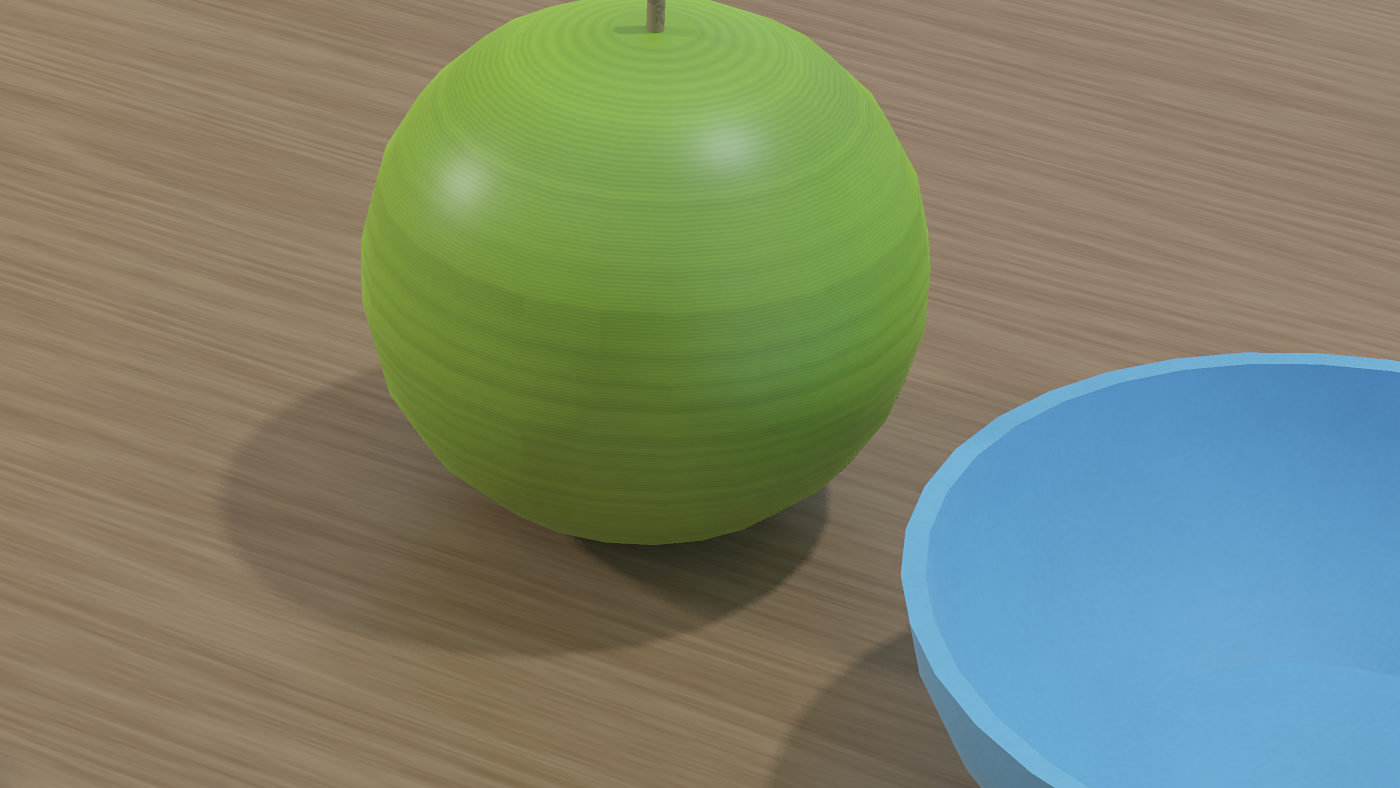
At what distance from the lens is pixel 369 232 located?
0.448 m

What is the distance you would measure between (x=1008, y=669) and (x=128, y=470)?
138mm

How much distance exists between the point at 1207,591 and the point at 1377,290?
0.371ft

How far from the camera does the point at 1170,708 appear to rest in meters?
0.431

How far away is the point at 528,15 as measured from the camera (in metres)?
0.455

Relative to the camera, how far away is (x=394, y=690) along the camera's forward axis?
1.423 ft

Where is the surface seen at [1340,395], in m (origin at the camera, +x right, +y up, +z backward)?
(0.088, 0.000, -0.445)

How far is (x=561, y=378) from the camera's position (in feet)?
1.391

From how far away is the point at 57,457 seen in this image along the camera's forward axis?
1.570 feet

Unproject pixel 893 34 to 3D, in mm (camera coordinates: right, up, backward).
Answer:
(37, 68, -614)

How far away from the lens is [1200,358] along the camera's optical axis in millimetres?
444

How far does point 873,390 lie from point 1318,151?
17.0cm

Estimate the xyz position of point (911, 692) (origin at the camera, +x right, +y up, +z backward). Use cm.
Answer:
(2.8, -4.0, -43.8)

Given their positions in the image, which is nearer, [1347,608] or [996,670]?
[996,670]

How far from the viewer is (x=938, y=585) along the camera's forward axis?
409 millimetres

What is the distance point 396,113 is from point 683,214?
16.8 centimetres

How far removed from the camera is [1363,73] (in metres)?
0.608

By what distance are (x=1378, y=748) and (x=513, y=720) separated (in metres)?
0.113

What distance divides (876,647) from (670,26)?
0.089m
